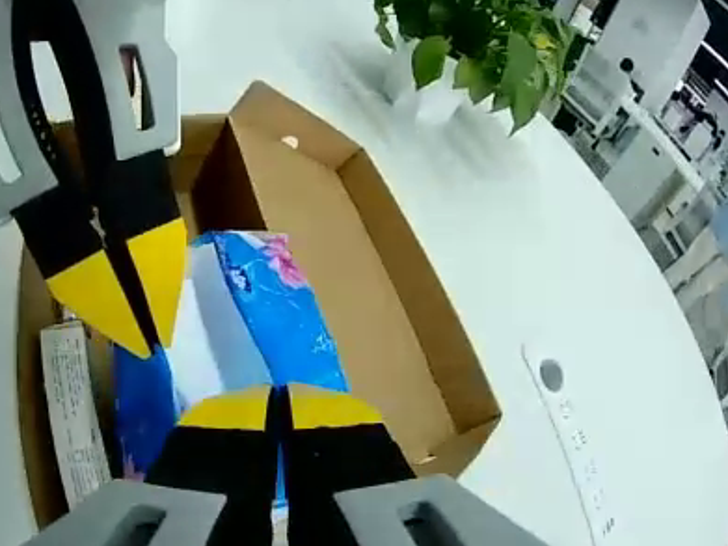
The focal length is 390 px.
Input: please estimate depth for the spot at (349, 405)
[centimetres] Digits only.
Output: 10.0
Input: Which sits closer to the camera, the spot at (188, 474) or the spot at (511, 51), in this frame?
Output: spot at (188, 474)
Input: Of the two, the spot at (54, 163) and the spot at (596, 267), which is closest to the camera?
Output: spot at (54, 163)
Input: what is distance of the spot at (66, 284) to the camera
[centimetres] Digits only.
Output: 8.7
